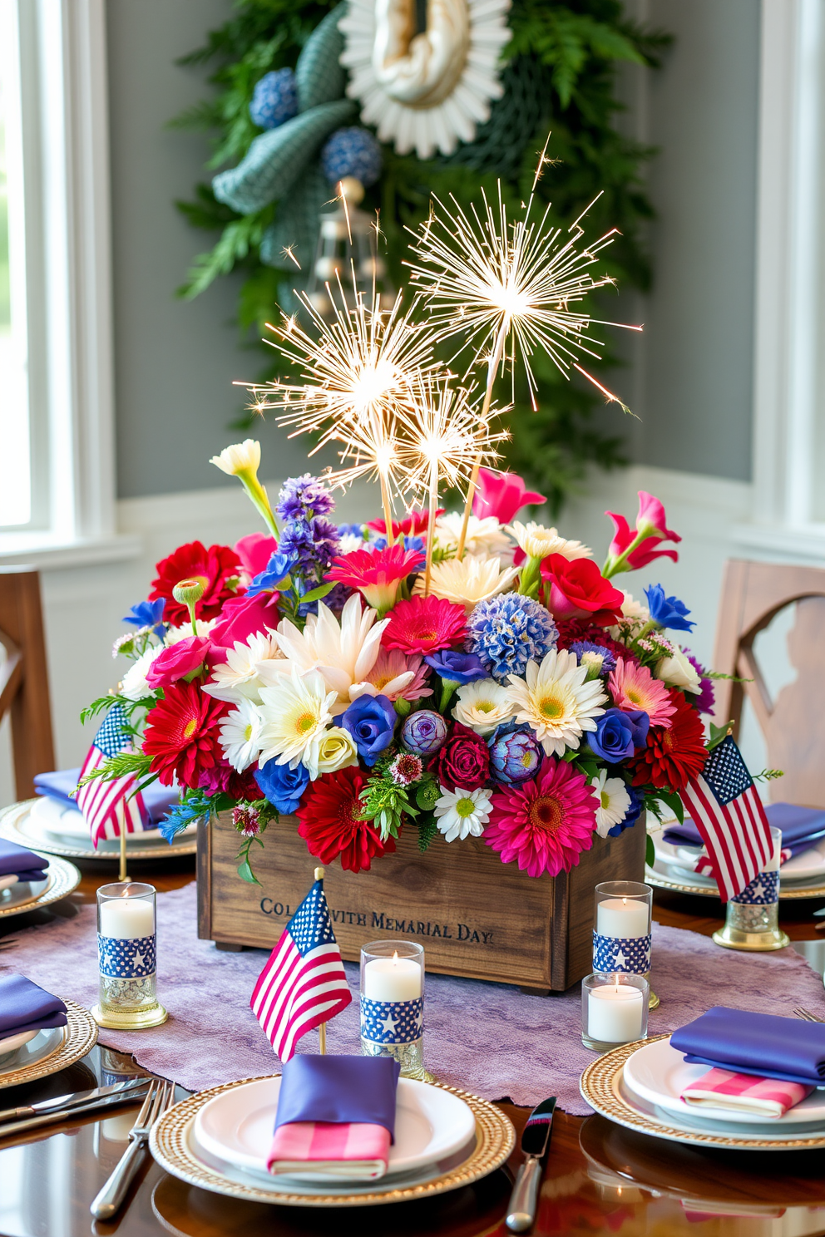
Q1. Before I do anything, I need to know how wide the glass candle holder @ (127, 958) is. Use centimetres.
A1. 6.1 centimetres

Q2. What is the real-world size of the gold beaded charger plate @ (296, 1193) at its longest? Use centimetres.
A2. 30.5 centimetres

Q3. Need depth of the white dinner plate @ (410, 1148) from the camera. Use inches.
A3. 73.3 inches

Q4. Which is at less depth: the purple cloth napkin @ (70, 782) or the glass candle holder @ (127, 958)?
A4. the glass candle holder

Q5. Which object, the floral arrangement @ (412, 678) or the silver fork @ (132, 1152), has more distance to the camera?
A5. the floral arrangement

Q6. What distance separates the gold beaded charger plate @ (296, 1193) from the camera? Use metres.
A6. 1.804 metres

